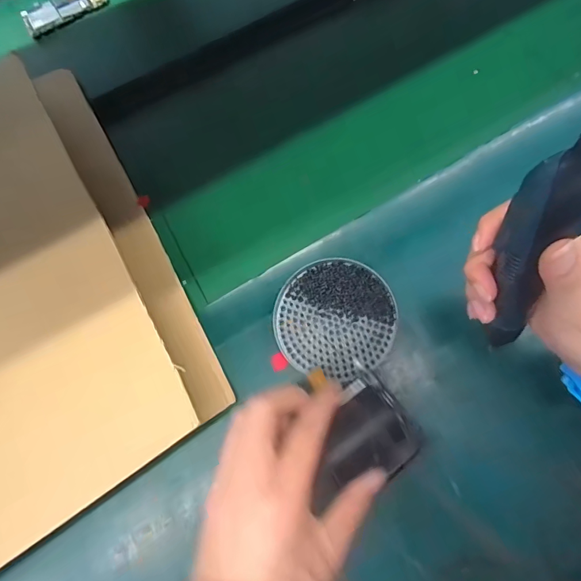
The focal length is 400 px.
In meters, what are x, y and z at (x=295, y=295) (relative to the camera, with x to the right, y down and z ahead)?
(0.006, 0.003, 0.397)

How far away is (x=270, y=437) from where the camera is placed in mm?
274

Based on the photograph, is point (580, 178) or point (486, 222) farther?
point (486, 222)

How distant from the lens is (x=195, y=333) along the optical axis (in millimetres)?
413

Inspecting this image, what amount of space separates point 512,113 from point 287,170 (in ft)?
0.892

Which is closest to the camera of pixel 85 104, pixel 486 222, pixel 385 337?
pixel 486 222

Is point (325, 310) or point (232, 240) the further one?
point (232, 240)

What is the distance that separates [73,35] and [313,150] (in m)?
0.439

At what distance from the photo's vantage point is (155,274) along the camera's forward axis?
44.3 centimetres

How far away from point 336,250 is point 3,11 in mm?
667

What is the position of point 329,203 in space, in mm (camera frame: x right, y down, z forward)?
(46, -104, 461)

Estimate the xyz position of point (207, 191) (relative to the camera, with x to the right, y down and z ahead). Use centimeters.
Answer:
(-9.7, -11.9, 47.5)

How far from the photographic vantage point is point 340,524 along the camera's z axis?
0.273 meters

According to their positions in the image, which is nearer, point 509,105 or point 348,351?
point 348,351

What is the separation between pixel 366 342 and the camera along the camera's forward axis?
379 mm

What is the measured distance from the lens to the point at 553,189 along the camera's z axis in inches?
7.55

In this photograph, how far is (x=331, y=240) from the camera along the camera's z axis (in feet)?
1.359

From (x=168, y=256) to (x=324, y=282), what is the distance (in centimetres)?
17.8

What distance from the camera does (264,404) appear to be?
28.2 centimetres

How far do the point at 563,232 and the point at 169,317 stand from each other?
0.349 meters

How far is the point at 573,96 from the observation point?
42.5 cm

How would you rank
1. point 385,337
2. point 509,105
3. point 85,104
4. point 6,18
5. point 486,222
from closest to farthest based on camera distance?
point 486,222 → point 385,337 → point 509,105 → point 85,104 → point 6,18

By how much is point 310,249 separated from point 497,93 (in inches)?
11.84
